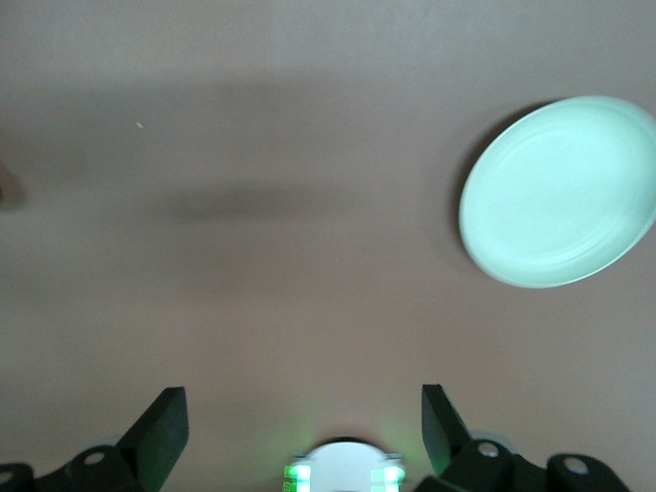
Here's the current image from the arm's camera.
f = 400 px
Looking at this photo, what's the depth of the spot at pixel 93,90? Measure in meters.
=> 0.43 m
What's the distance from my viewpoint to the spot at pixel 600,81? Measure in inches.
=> 16 in
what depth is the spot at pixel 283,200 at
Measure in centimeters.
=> 48 cm
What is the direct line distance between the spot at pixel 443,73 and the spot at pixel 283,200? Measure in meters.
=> 0.22 m
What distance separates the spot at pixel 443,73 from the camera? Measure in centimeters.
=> 41 cm
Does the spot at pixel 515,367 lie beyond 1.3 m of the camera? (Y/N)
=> N
